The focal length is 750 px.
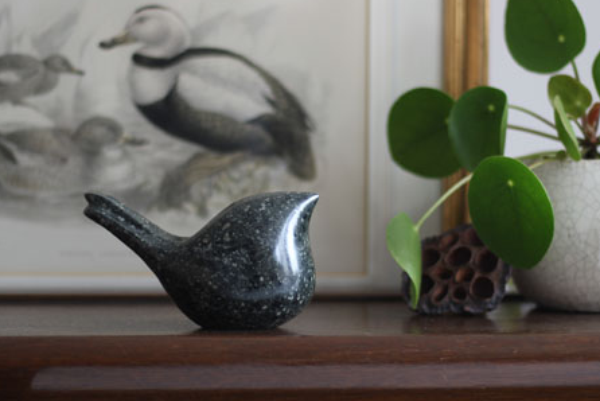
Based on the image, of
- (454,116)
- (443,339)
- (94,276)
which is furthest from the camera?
(94,276)

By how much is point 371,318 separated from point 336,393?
142 millimetres

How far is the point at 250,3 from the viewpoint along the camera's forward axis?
762 millimetres

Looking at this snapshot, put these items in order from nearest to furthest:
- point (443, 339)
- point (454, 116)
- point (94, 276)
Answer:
point (443, 339), point (454, 116), point (94, 276)

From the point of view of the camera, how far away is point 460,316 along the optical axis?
24.8 inches

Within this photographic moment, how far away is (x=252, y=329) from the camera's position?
21.9 inches

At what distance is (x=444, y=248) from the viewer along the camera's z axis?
646 millimetres

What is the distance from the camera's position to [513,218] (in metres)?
0.56

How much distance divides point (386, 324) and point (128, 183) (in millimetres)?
319

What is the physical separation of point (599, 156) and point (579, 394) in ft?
0.77

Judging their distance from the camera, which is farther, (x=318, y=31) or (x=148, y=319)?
(x=318, y=31)

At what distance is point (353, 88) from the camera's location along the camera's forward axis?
766mm

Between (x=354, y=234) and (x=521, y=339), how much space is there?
0.93 feet

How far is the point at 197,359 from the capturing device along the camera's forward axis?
1.62 ft

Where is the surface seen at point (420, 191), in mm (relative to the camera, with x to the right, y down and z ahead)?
(125, -9, 773)

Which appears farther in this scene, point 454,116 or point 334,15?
point 334,15

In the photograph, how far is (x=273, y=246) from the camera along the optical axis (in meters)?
0.54

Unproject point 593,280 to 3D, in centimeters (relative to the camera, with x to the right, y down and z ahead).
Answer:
(24, 7, 62)

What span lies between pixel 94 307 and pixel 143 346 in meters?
0.23

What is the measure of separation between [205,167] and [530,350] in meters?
0.39

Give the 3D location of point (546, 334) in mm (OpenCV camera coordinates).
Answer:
(170, 92, 516)

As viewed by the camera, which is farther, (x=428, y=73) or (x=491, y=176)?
(x=428, y=73)

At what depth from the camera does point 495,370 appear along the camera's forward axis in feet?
1.64
